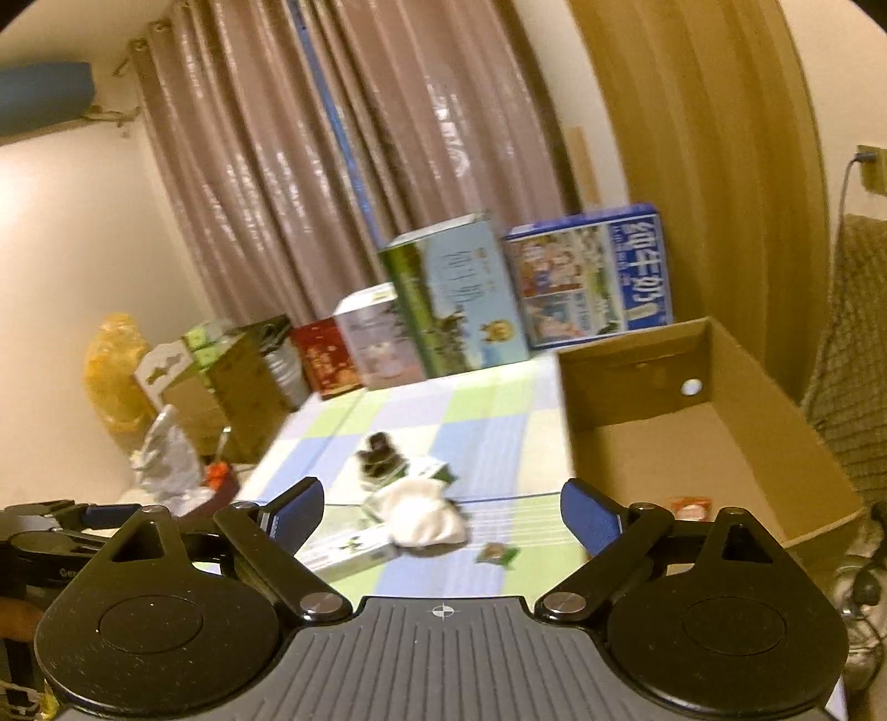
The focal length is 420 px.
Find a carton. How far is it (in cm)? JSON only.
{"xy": [371, 324], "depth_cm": 76.2}
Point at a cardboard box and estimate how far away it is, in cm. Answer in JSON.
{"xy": [589, 274], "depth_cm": 66.8}
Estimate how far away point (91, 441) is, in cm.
128.0
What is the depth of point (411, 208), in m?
1.53
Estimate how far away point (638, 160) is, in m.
0.62
